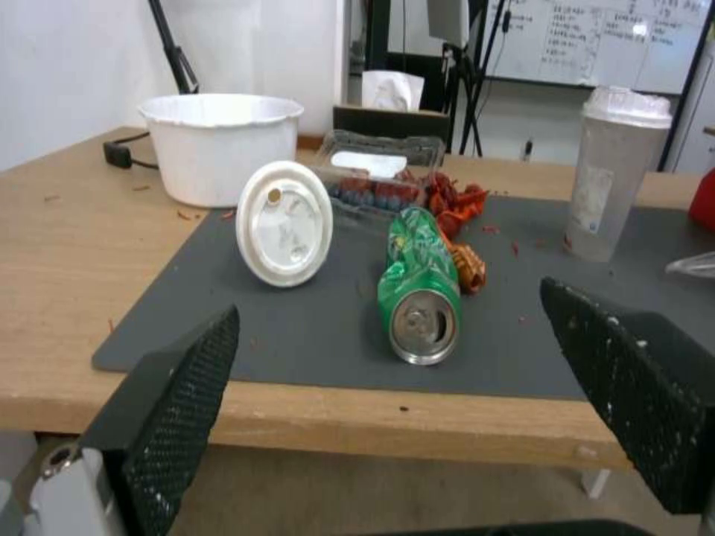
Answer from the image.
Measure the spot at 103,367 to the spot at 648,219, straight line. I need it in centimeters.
75.1 centimeters.

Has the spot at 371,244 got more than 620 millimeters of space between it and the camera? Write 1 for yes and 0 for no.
0

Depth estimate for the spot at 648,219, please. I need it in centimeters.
58.9 centimeters.

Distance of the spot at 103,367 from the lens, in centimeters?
26.7 centimeters.

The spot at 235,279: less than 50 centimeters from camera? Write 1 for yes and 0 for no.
1

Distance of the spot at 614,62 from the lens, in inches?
93.0 inches.

